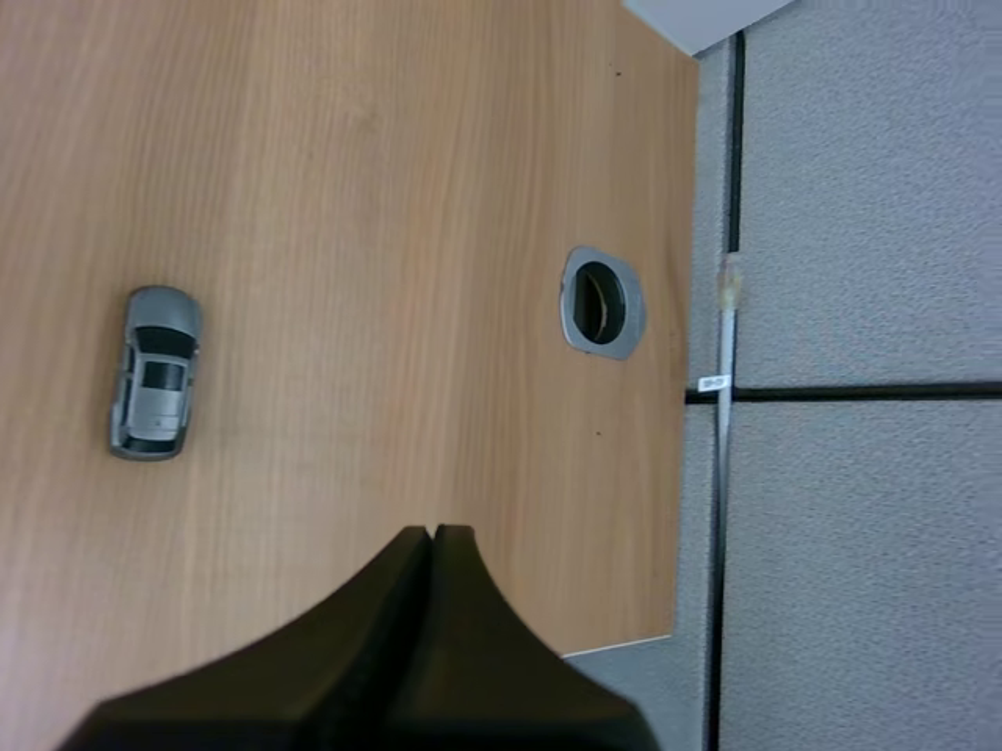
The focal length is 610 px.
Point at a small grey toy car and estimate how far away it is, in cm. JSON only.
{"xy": [151, 406], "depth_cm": 22.3}
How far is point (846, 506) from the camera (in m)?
0.366
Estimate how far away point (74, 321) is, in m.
0.227
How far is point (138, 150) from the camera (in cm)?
24.3
